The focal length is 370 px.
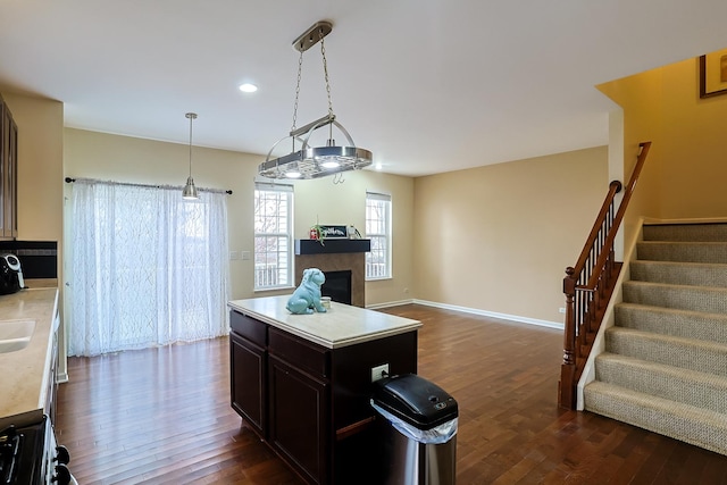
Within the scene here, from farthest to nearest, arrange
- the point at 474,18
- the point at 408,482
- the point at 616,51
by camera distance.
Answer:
the point at 616,51 → the point at 474,18 → the point at 408,482

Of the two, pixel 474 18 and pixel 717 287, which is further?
pixel 717 287

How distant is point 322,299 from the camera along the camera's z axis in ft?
8.66

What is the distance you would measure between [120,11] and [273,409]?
98.3 inches

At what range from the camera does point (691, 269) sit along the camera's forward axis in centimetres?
343

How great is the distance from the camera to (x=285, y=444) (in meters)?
2.20

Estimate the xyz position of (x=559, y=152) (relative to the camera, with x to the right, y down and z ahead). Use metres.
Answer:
(2.99, -1.37, 5.58)

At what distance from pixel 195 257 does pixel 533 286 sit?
5.15 m

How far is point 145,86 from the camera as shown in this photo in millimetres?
3094

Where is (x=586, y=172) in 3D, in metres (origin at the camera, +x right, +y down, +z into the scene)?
(3.24, -1.02, 5.32)

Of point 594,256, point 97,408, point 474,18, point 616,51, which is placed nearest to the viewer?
point 474,18

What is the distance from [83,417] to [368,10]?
140 inches

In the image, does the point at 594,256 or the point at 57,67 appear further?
the point at 594,256

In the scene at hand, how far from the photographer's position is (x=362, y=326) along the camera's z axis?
2.11m

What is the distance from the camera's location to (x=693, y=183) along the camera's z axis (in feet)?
14.5

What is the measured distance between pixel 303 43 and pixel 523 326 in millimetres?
5198

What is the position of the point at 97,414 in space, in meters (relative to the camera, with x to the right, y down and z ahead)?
(-2.13, 1.37, 2.92)

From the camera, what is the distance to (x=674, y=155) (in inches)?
179

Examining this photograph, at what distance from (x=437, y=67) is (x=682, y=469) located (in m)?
3.10

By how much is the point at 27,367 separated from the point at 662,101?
20.9 feet

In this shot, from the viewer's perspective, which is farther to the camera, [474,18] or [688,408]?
[688,408]

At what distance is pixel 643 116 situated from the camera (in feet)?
13.5

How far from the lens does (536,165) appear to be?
19.3ft
